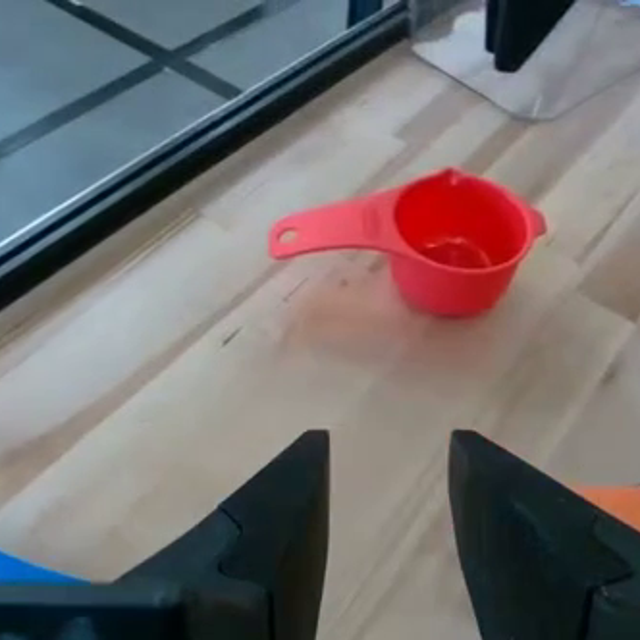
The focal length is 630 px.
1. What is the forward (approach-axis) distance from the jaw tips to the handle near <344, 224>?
around 23.3 centimeters
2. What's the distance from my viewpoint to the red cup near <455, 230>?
around 36.1 centimeters
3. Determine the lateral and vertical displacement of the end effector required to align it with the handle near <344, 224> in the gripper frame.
1.0 centimeters to the left, then 0.7 centimeters up
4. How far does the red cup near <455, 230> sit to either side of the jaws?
5.5 centimeters to the right
